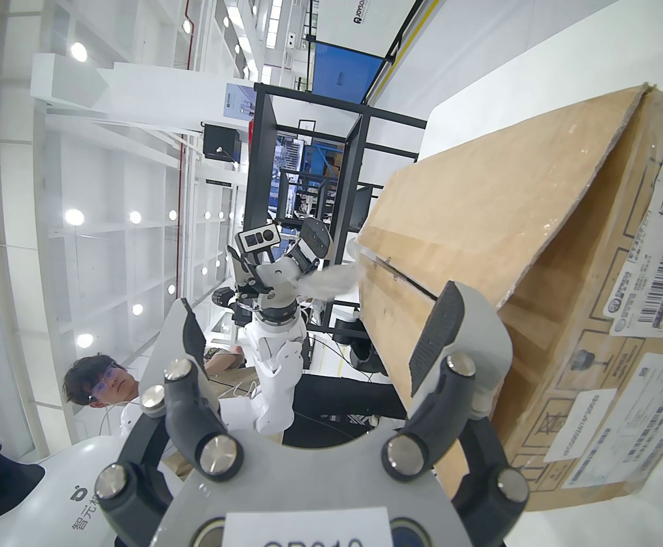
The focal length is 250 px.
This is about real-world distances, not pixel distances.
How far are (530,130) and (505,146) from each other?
0.017 m

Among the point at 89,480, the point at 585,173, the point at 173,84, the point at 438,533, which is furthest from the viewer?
the point at 173,84

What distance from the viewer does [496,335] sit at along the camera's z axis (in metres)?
0.077

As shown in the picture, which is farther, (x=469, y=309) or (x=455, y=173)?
(x=455, y=173)

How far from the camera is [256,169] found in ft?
2.627

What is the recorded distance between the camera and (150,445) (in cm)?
6.6

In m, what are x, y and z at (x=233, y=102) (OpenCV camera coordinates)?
(-1.138, -2.023, 2.899)

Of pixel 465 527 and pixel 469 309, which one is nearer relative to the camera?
pixel 465 527

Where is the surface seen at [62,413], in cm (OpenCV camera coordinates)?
(-321.1, 170.9, 276.0)

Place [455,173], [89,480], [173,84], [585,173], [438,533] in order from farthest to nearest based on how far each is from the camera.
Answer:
[173,84] → [89,480] → [455,173] → [585,173] → [438,533]

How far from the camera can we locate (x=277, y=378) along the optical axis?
1.461 feet

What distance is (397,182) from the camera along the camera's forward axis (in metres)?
0.350

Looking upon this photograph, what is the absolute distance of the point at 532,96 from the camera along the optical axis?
0.313 m

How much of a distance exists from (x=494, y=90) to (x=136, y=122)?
405.3 centimetres

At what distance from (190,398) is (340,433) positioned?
3.273ft

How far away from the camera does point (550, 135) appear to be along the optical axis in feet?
0.393

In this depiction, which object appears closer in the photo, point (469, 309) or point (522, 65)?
point (469, 309)

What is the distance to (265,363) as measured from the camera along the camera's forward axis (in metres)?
0.431

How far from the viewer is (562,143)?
112mm

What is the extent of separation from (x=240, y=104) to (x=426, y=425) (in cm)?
365.8

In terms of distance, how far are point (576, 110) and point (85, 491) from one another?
0.610m

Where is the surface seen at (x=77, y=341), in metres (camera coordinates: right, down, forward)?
(-3.569, 0.988, 3.373)
